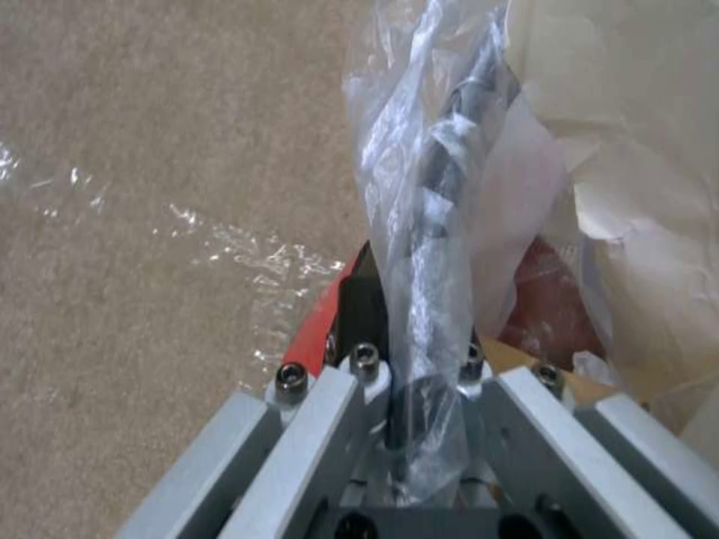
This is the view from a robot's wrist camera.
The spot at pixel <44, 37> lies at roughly 39.1 centimetres from the camera.
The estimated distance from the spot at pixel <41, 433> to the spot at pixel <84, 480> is 4.6 centimetres.
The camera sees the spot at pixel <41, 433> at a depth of 30.3 centimetres.
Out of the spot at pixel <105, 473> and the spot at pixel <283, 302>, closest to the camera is the spot at pixel <105, 473>.
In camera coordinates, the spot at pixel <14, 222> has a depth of 33.6 centimetres.
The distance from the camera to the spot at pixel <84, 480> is 30.5 centimetres.
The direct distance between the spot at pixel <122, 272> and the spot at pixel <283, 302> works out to 15.9 centimetres.
